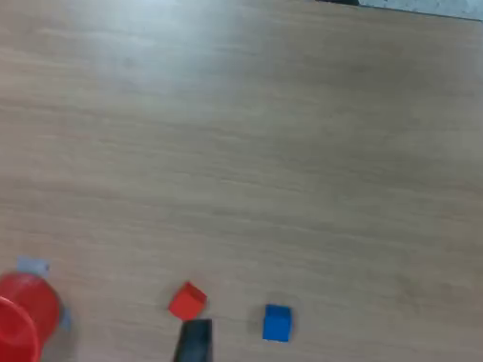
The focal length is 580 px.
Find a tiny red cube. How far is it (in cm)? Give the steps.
Position in the image: (188, 302)
Endpoints: (177, 317), (198, 289)
Apparent span = √((198 - 177)² + (317 - 289)²) = 35 px
Real span ≈ 3.3 cm
Distance from the camera = focal length × real span / apparent span = 580 × 3.3 / 35 = 54.7 cm
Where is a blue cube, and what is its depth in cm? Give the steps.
Position in the image: (278, 318)
Endpoints: (275, 340), (280, 305)
Apparent span = √((280 - 275)² + (340 - 305)²) = 35 px
Real span ≈ 3.3 cm
Distance from the camera = focal length × real span / apparent span = 580 × 3.3 / 35 = 54.7 cm
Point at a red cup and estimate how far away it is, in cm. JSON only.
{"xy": [4, 323], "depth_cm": 60.2}
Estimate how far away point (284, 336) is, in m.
0.571
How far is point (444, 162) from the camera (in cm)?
56.5
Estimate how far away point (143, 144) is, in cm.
57.3
